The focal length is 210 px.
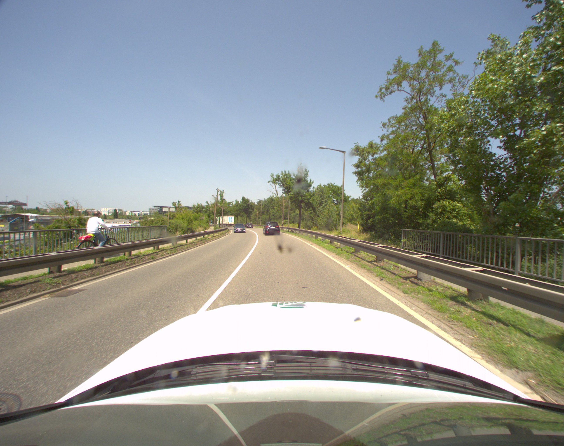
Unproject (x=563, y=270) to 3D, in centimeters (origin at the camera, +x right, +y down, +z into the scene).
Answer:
(604, 104, 460)

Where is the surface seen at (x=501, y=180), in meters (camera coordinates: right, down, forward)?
(6.16, -1.17, 6.02)

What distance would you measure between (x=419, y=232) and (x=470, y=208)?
3.24 meters

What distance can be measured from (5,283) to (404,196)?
12503mm

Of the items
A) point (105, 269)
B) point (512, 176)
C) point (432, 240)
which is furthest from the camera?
point (432, 240)

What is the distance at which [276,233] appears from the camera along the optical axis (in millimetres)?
23552

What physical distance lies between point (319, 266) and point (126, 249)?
700 centimetres

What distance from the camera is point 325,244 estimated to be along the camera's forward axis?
41.5 ft

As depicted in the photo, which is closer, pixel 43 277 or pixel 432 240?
pixel 43 277

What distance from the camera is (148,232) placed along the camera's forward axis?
47.3 ft

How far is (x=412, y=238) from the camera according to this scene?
376 inches

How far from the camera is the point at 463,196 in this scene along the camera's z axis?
7160 mm

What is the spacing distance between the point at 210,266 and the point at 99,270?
3097 mm

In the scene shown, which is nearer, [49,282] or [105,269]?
[49,282]

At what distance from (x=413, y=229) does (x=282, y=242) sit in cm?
821

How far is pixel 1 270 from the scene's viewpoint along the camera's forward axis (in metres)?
4.27

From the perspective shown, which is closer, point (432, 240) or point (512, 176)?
point (512, 176)

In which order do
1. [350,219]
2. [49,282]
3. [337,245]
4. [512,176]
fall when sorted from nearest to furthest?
[49,282] < [512,176] < [337,245] < [350,219]

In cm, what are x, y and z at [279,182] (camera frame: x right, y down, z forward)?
(-84, -485, 2619)

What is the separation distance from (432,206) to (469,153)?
4.31 meters

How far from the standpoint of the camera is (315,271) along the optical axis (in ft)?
20.8

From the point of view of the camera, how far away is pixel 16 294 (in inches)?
167

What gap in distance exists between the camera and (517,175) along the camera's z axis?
569cm
